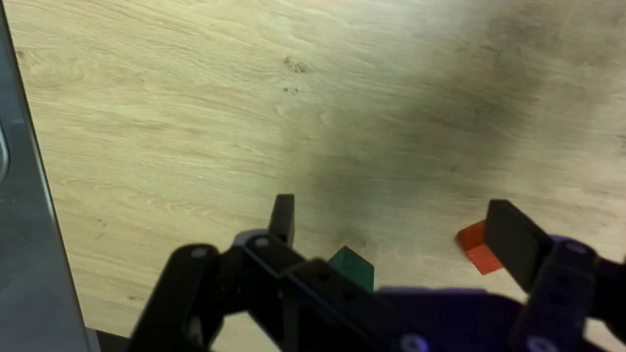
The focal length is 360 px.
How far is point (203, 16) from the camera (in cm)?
36.7
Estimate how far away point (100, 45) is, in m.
0.401
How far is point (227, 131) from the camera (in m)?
0.421
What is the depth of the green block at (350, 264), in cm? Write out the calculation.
Physical size: about 6.0 cm
Opposite edges: (335, 254), (373, 281)
Size in the image = sqrt((373 - 335)^2 + (281 - 254)^2) = 47 px
Depth = focal length * physical size / size in the image = 360 * 6.0 / 47 = 46.0 cm
